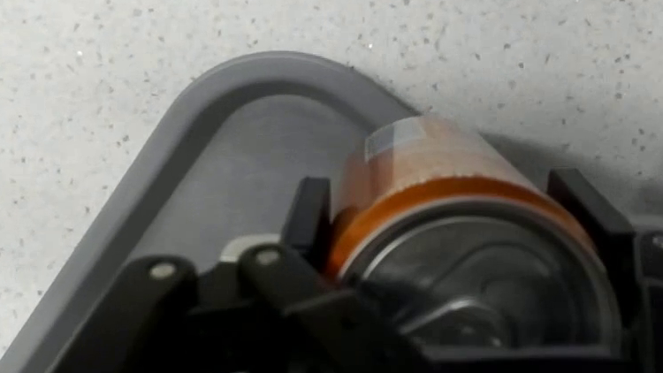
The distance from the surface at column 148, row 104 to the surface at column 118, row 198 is 4.1 cm.
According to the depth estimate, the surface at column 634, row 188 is 25.7 cm from the camera.
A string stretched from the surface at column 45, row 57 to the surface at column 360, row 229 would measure 19.1 cm.
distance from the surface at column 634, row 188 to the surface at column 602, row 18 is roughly 6.8 cm
